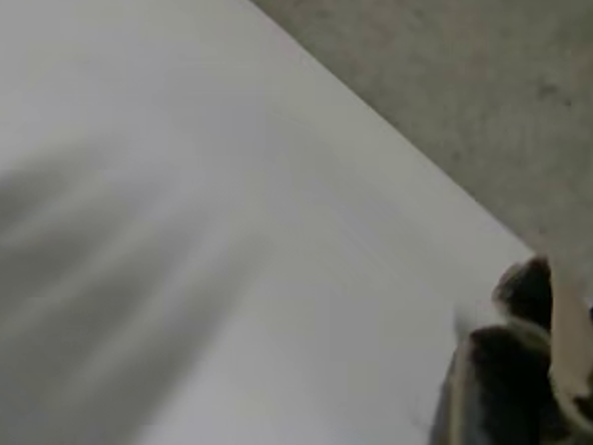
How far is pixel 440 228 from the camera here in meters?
0.56

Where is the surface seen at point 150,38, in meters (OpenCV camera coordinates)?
(-0.084, -0.106, 0.442)

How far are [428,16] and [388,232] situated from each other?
0.26m

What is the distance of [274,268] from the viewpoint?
349 mm

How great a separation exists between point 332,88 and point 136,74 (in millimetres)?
287

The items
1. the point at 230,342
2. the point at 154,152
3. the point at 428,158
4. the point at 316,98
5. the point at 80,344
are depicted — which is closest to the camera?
the point at 80,344

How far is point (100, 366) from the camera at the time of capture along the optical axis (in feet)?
0.76

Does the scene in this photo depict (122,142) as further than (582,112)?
No

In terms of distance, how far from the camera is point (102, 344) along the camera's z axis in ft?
0.78

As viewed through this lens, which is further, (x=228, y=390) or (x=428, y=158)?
(x=428, y=158)

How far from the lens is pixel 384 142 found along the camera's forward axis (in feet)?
2.09

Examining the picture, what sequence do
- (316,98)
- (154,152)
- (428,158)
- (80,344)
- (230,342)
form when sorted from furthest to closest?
(428,158)
(316,98)
(154,152)
(230,342)
(80,344)

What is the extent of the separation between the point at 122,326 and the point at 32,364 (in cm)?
4.2

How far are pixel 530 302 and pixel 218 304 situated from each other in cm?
17.3

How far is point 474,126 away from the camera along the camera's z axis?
685mm

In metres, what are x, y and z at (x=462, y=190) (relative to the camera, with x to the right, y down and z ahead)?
(0.139, -0.029, 0.699)

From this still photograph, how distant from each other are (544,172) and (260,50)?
0.867ft

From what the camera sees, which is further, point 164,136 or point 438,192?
point 438,192

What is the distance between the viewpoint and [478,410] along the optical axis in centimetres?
34.8

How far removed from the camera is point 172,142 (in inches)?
14.39

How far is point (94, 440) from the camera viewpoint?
210mm

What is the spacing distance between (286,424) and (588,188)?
482 millimetres

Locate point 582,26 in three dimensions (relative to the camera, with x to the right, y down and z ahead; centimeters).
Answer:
(22.3, -15.5, 64.0)
